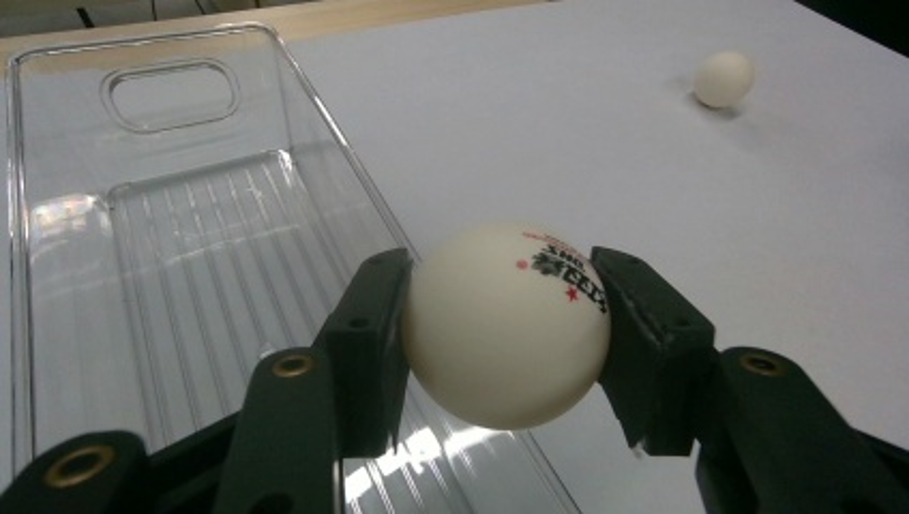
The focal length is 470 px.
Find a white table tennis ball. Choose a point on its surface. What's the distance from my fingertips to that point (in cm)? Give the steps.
Where the fingertips would meet: at (494, 288), depth ≈ 11.4 cm
White table tennis ball: at (723, 78), depth ≈ 33.4 cm
Forward = object depth − fingertip depth = 33.4 − 11.4 = 22.0 cm
Right of the fingertips ≈ 18.5 cm
Down from the fingertips ≈ -13.7 cm
Straight-line distance = √(forward² + right² + down²) = √(22.0² + 18.5² + (-13.7)²) = 31.8 cm
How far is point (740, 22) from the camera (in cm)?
47.2
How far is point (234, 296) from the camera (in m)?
0.207
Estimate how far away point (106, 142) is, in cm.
22.0
